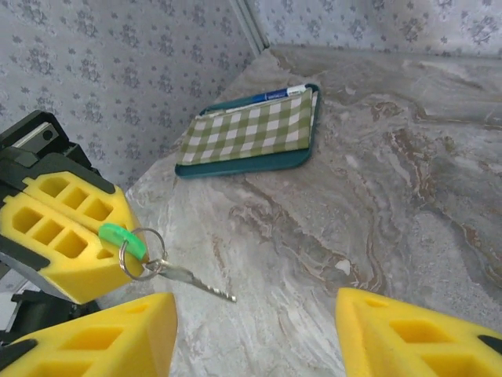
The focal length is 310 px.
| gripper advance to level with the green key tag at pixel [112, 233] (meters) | 0.042 |
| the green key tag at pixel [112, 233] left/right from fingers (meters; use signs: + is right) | -0.061 |
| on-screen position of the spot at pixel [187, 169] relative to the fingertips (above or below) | above |
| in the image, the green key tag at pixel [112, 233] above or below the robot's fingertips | above |
